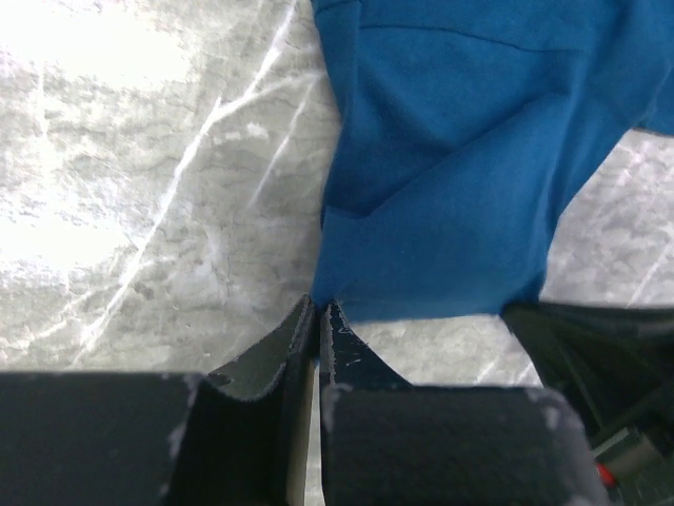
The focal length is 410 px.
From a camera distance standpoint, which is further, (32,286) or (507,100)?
(507,100)

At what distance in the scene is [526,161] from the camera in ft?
0.659

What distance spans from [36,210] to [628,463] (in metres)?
0.236

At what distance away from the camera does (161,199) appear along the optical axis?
160 mm

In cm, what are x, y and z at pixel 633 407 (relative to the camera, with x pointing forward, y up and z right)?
(15.3, -5.7, 11.2)

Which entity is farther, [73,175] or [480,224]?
[480,224]

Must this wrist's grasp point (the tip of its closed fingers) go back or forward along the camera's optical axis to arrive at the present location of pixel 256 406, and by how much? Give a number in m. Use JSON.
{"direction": "back", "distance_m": 0.107}

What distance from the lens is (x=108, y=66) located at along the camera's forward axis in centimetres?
14.2

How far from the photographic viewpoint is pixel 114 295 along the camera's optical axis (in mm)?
163

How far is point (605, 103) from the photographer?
0.216 metres

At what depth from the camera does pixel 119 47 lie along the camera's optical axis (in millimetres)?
142

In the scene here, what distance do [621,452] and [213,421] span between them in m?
0.177

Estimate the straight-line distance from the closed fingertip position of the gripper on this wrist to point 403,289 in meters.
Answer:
0.059

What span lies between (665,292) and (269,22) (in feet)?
1.031

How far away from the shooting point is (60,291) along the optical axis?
156 mm

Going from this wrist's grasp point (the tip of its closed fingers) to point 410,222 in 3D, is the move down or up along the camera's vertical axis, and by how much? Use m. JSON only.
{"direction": "up", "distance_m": 0.033}

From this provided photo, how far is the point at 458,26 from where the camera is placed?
180mm

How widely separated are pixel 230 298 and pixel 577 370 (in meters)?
0.160

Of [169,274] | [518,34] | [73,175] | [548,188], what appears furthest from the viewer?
[548,188]

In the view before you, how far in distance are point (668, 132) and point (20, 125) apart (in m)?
0.324

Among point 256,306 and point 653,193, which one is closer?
point 256,306

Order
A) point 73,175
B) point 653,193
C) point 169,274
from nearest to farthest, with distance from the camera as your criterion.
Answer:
point 73,175
point 169,274
point 653,193

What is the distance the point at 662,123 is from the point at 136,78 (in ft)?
0.914

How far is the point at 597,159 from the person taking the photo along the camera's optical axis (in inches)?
8.87

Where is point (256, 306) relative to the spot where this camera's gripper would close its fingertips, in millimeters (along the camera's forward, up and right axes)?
(36, -5, -30)

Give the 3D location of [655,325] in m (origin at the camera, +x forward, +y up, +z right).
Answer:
(0.155, -0.026, 0.121)

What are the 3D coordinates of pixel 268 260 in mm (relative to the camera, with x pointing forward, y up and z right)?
(181, -2, -30)
